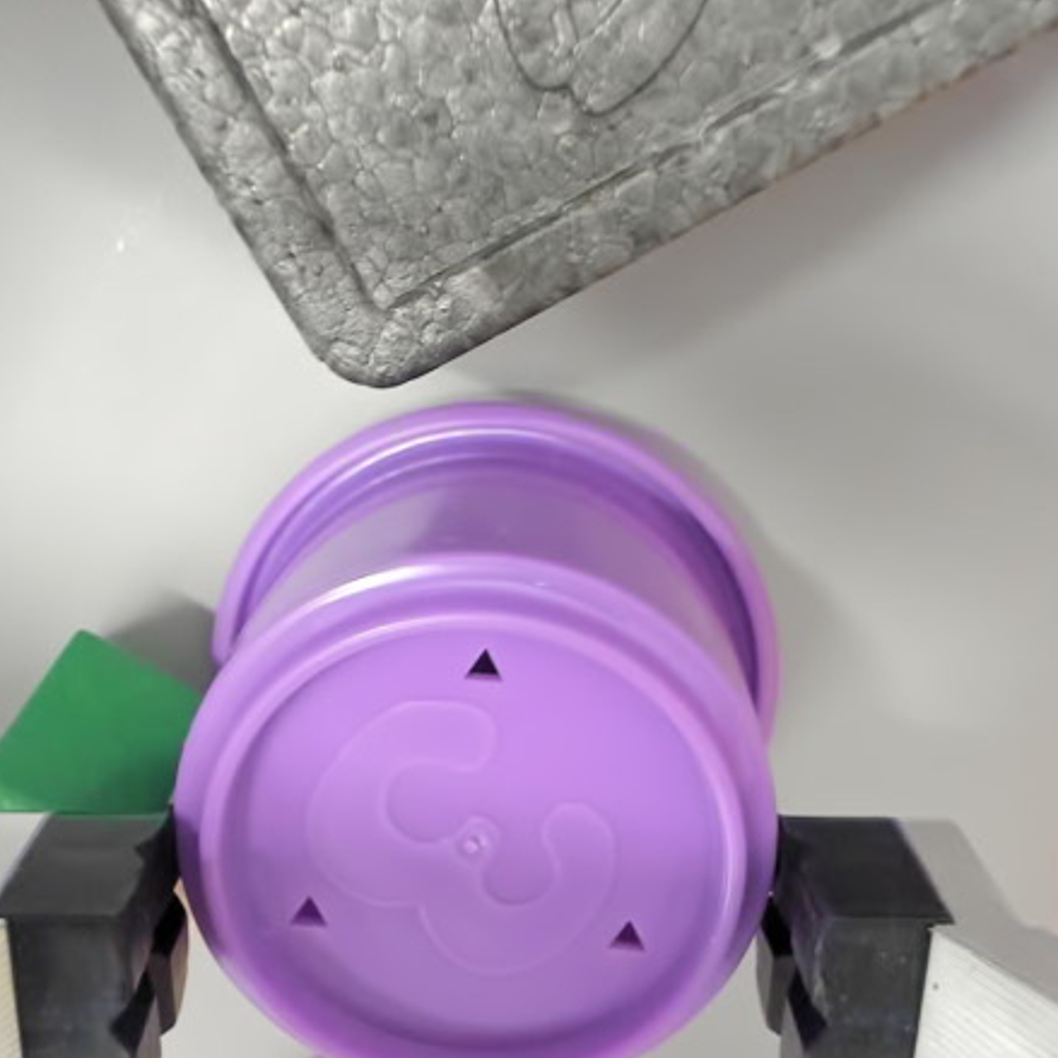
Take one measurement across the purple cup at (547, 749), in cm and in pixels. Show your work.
Real size: about 4.9 cm
Opposite edges: (186, 749), (765, 749)
Apparent size = 765 - 186 = 579 px
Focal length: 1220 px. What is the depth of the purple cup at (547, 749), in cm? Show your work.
Depth = focal length * real size / apparent size = 1220 * 4.9 / 579 = 10.3 cm
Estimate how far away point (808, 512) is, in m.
0.13
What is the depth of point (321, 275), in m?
0.10
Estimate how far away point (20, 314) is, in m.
0.12
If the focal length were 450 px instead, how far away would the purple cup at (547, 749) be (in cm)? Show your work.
Depth = focal length * real size / apparent size = 450 * 4.9 / 579 = 3.8 cm
